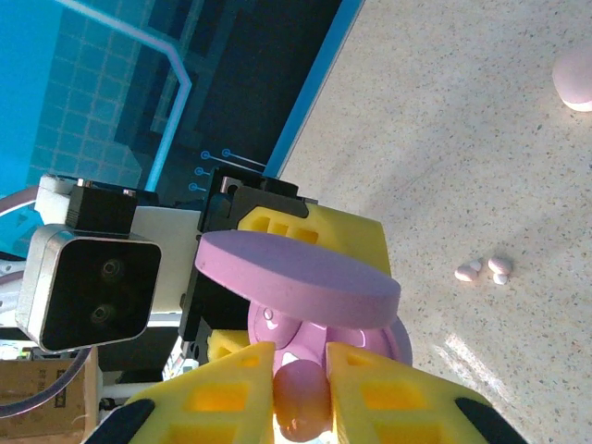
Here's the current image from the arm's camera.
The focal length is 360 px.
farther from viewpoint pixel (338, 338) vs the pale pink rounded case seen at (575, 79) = The pale pink rounded case seen at (575, 79).
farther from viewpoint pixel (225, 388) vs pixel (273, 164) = Pixel (273, 164).
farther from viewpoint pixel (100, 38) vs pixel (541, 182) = Pixel (100, 38).
